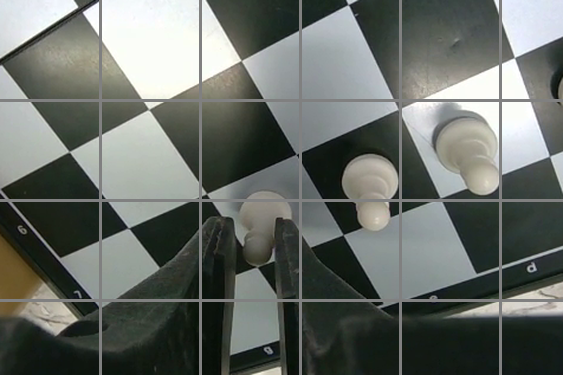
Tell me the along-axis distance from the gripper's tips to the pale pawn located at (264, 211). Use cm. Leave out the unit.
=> 0.7
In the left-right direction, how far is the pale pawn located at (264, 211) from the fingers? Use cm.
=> right 0.3
